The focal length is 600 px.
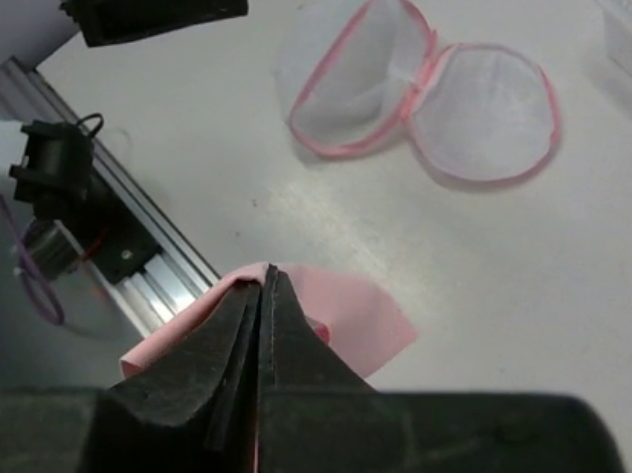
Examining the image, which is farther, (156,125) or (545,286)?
(156,125)

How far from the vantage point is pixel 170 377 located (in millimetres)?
82

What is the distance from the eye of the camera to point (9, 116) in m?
0.78

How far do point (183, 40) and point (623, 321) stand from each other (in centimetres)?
61.4

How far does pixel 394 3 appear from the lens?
695mm

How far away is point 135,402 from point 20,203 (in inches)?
29.61

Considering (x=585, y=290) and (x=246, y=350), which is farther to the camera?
(x=585, y=290)

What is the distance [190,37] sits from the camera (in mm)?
786

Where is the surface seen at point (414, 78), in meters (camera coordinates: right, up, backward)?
(0.107, 0.173, -0.654)

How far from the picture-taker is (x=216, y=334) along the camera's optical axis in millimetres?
101

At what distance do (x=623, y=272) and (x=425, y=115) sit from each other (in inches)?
9.89

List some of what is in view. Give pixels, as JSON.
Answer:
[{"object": "pink fabric", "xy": [357, 312]}]

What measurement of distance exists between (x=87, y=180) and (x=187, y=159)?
0.14m

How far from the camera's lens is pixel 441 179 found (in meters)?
0.66

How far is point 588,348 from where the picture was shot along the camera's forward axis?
1.880 ft

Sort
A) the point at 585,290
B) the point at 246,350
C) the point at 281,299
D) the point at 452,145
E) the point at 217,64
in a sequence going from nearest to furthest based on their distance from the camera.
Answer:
the point at 246,350 < the point at 281,299 < the point at 585,290 < the point at 452,145 < the point at 217,64

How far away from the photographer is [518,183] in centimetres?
64.1

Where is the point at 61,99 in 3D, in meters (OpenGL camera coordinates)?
(-0.343, 0.184, -0.785)
